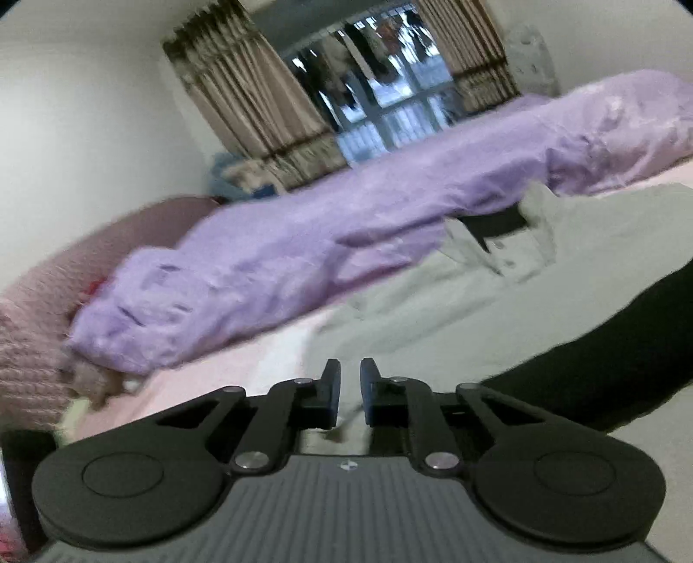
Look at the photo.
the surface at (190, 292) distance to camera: 0.77 m
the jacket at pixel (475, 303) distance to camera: 0.33 m
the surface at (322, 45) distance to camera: 2.30 m
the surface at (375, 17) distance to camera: 2.15 m
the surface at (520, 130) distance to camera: 0.55 m
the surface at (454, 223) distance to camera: 0.43 m
